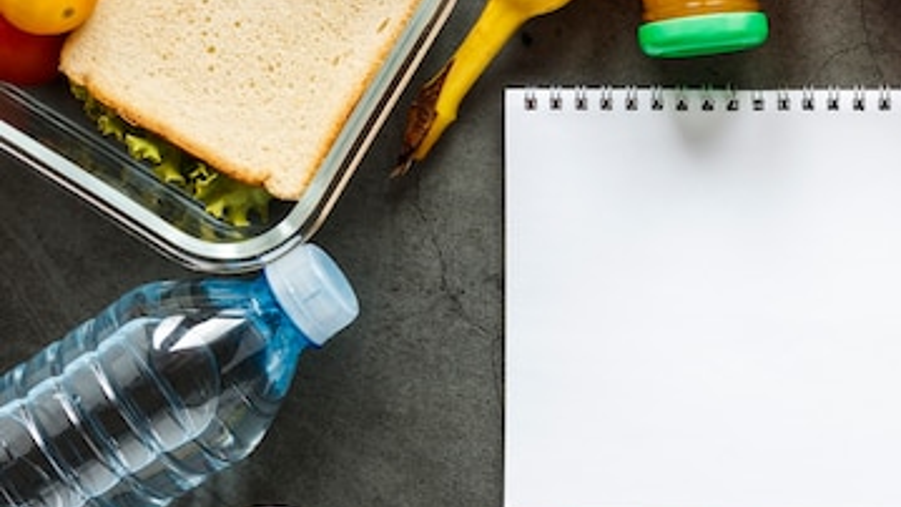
Need depth of the spiral notebook from the camera. (Unit: millimetres) Roughly is fine. Answer in a sentence.
From the viewpoint of this photo, the spiral notebook is 783 mm away.
Using depth, how far is the white bread slice @ (242, 23) from the spiral notebook @ (806, 304) (millimetres)? Roughly is fine. Answer in a sentence.
Measured point to point, the white bread slice @ (242, 23) and the spiral notebook @ (806, 304) are 214 mm apart.
What is the true 3D distance from pixel (563, 432) to pixel (43, 483) (millimetres)? Roughly is fine. Answer in a sentence.
Pixel (43, 483) lies at a distance from pixel (563, 432) of about 178 mm.
What distance separates the white bread slice @ (242, 23) from the camera (millimetres)? Roughly is fine. Answer in a sentence.
The estimated depth of the white bread slice @ (242, 23) from the camera is 751 mm.
Checking: how far is pixel (415, 483) from pixel (691, 23) (millimetres)? Roughly is fine. Answer in a sentence.
The estimated distance from pixel (691, 23) to pixel (415, 483) is 192 mm.
What's the depth of pixel (691, 23) in this frame (millimetres)? Roughly is fine. Answer in a sentence.
As far as I can tell, pixel (691, 23) is 738 mm from the camera.
How far away from the viewer does pixel (43, 483) sit (millimetres)? Roughly is fine. Answer in a sentence.
From the viewpoint of this photo, pixel (43, 483) is 768 mm away.
Please report the distance between the lens and pixel (415, 483). (Unit: millimetres) Roughly is fine. Answer in a sentence.
Pixel (415, 483) appears at a camera distance of 787 mm.
